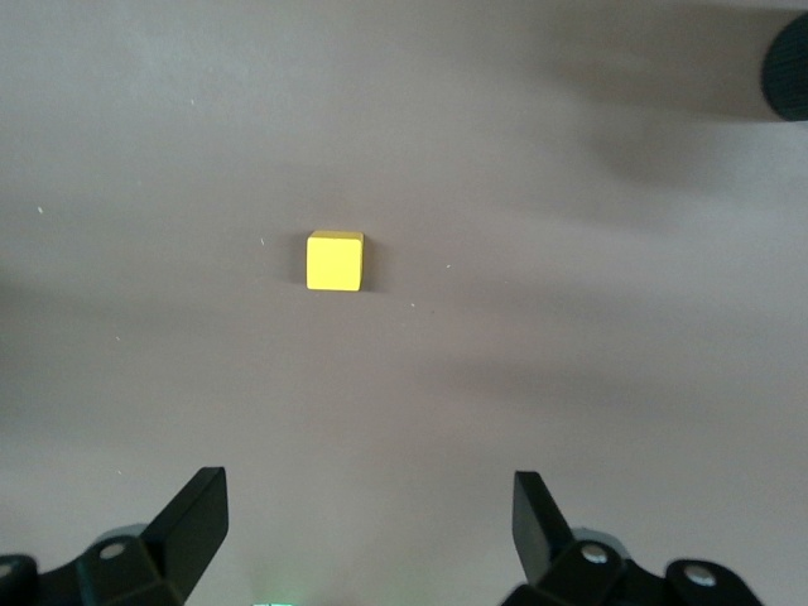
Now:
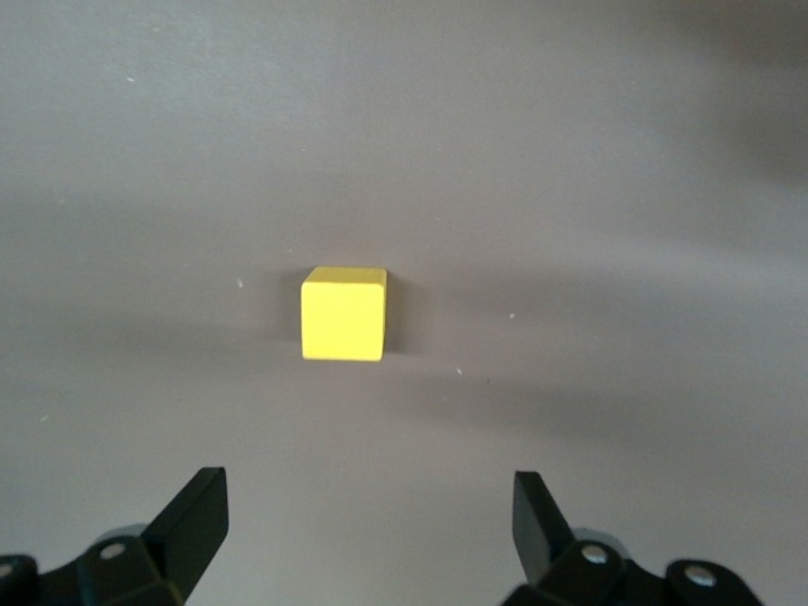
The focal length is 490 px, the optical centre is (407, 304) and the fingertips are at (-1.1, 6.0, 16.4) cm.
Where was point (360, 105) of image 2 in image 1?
[345, 121]
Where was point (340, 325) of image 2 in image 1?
[332, 265]
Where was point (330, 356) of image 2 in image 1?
[325, 287]
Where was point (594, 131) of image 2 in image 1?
[501, 142]
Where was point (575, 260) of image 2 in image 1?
[491, 229]
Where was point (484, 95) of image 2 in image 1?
[427, 116]
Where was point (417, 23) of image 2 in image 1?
[381, 67]
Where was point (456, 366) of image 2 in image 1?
[411, 302]
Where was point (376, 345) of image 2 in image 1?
[356, 279]
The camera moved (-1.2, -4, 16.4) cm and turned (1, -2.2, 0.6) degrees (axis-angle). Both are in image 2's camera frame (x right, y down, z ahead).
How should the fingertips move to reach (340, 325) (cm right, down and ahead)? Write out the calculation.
Match in image 1: (332, 265)
Lens distortion: small
Without the rotation = (332, 265) rotated by (-1, 2.2, -0.6) degrees = (351, 274)
Parallax in y = 274 - 325 = -51 px
Pixels from centre = 274 - 304 = -30 px
Depth = (focal length * move down - pixels from centre * move ahead) / parallax = (490 * (-4) - (-30) * 16.4) / (-51) = (-1960 - (-492)) / (-51) = -1468 / (-51) = 28.8 cm
Right of the camera = (x - centre x) * depth / focal length = (340 - 407) * 28.8 / 490 = -3.9 cm
Down from the camera = (y - centre y) * depth / focal length = (325 - 304) * 28.8 / 490 = 1.2 cm
From the fingertips = (right, down, depth) - fingertips = (-3.9, 1.2, 28.8) - (-1.1, 6.0, 16.4) = (-2.8, -4.8, 12.4) cm
Between the fingers? no
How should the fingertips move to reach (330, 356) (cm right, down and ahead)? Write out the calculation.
Match in image 1: (325, 287)
Lens distortion: small
Without the rotation = (325, 287) rotated by (-1, 2.2, -0.6) degrees = (344, 296)
Parallax in y = 296 - 356 = -60 px
Pixels from centre = 296 - 304 = -8 px
Depth = (focal length * move down - pixels from centre * move ahead) / parallax = (490 * (-4) - (-8) * 16.4) / (-60) = (-1960 - (-131.2)) / (-60) = -1828.8 / (-60) = 30.5 cm
Right of the camera = (x - centre x) * depth / focal length = (330 - 407) * 30.5 / 490 = -4.8 cm
Down from the camera = (y - centre y) * depth / focal length = (356 - 304) * 30.5 / 490 = 3.2 cm
From the fingertips = (right, down, depth) - fingertips = (-4.8, 3.2, 30.5) - (-1.1, 6.0, 16.4) = (-3.7, -2.8, 14.1) cm
Between the fingers? no
